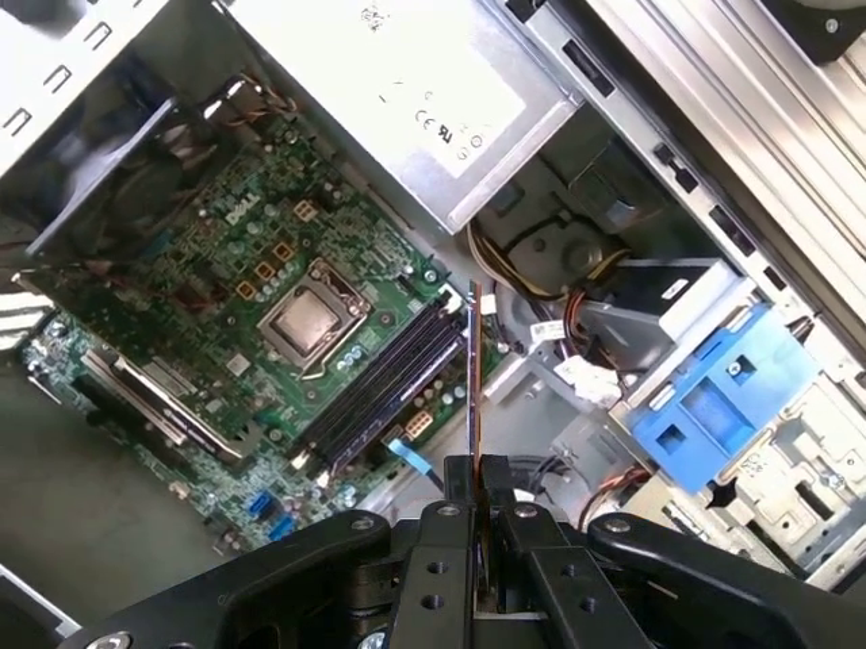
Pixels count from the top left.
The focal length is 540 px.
Question: The processor socket width?
Options: 10.0 centimeters | 4.5 centimeters | 6.7 centimeters | 3.1 centimeters
Answer: 6.7 centimeters

